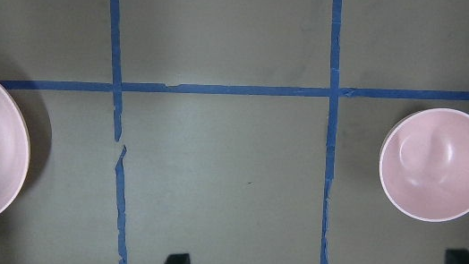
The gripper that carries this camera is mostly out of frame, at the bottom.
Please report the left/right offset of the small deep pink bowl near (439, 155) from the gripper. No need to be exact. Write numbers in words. sixteen centimetres right
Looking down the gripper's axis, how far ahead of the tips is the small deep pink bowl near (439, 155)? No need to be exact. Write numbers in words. thirty-one centimetres
